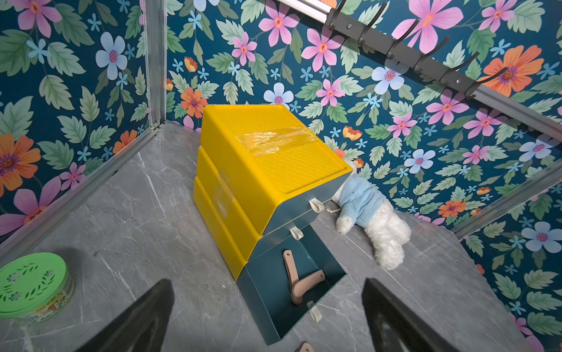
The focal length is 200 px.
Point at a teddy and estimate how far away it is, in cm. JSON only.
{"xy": [367, 209], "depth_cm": 53.8}
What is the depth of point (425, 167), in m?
0.667
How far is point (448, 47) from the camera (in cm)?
46.2
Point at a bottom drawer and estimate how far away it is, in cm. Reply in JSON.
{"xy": [262, 280], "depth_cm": 38.5}
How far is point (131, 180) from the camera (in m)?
0.436
